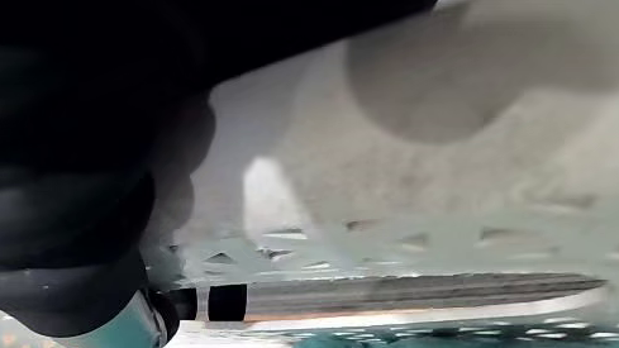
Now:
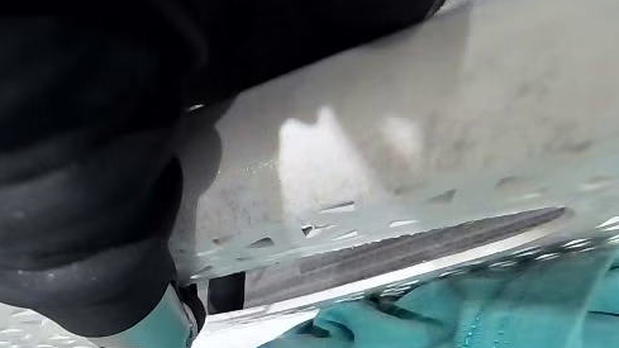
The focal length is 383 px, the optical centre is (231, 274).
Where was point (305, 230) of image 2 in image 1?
moved
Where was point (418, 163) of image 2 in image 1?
moved
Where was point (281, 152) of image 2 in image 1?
moved
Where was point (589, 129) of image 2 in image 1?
moved
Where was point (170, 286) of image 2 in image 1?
on the gripper
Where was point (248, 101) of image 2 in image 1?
moved
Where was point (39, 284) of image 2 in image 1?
on the gripper
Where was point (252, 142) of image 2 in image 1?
moved
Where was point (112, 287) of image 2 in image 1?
on the gripper
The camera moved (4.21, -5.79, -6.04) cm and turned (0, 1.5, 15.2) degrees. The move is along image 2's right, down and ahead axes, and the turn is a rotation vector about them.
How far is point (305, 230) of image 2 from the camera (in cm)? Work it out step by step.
Same point in image 1: it moved, so can't triangulate
Depth by eye ≈ 8.0 cm
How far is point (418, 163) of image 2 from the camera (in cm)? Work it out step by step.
Same point in image 1: it moved, so can't triangulate
Depth by eye ≈ 6.8 cm
